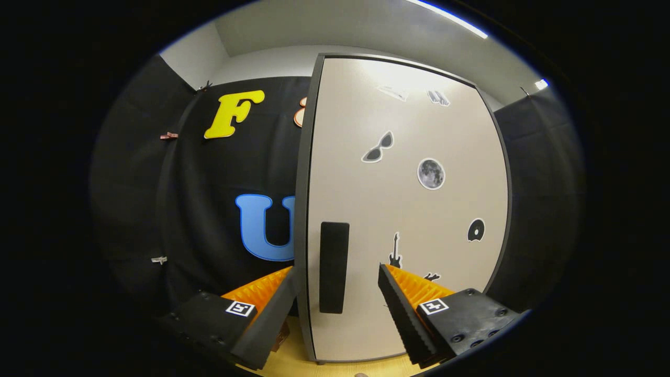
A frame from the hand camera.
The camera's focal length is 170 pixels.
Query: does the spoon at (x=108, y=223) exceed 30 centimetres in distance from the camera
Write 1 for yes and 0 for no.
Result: not in view
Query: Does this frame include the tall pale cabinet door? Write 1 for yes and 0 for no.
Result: 1
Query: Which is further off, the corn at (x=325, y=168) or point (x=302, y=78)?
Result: not in this picture
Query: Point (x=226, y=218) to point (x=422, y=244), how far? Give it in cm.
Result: about 70.2 centimetres
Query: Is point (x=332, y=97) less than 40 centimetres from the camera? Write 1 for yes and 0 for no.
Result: 1
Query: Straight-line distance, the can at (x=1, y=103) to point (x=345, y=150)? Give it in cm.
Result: can not found
